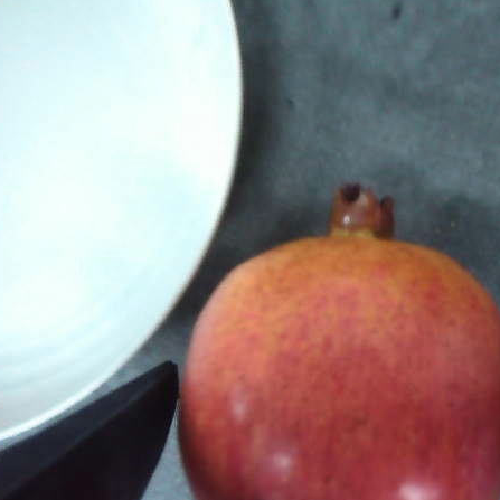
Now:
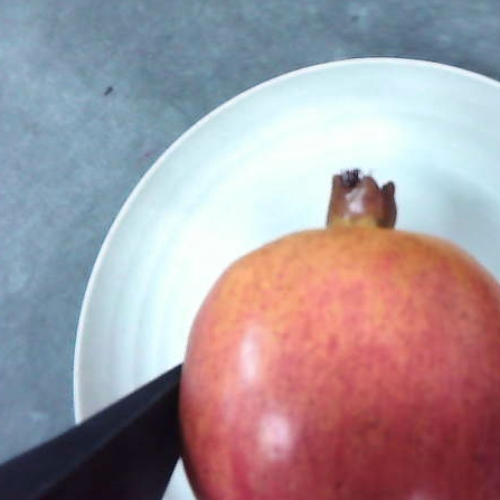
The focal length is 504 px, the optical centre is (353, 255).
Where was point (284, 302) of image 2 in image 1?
moved
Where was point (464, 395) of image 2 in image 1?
moved
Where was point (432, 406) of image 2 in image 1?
moved
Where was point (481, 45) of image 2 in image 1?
out of view
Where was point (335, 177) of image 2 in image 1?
moved
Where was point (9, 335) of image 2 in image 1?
out of view
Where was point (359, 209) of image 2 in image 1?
moved
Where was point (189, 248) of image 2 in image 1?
out of view
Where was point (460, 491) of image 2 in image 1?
moved
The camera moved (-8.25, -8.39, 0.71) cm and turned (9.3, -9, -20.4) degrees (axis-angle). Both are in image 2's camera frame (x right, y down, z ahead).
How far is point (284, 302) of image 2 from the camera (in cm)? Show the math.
Same point in image 1: it moved, so can't triangulate
Depth ≈ 8.9 cm
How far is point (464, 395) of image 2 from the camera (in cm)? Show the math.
Same point in image 1: it moved, so can't triangulate
Depth ≈ 8.5 cm
